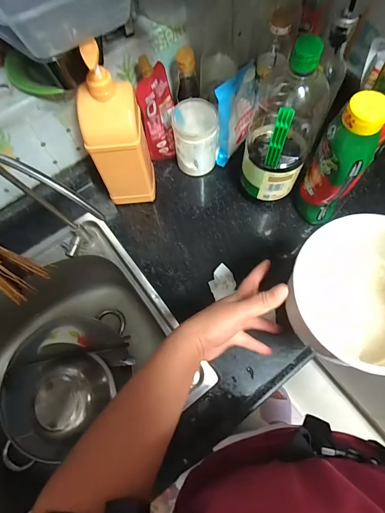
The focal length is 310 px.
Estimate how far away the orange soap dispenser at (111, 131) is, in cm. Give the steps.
Edge pixels: (91, 39), (131, 203)
Physical span ≈ 28.0 cm
Span in pixels = √((131 - 91)² + (203 - 39)²) = 169 px
Distance from the camera = focal length · physical span / span in pixels = 310 · 28.0 / 169 = 51.4 cm
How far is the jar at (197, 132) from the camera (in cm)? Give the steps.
Edge pixels: (194, 98), (194, 177)
Physical span ≈ 15.6 cm
Span in pixels = 177 - 98 = 79 px
Distance from the camera = focal length · physical span / span in pixels = 310 · 15.6 / 79 = 61.2 cm
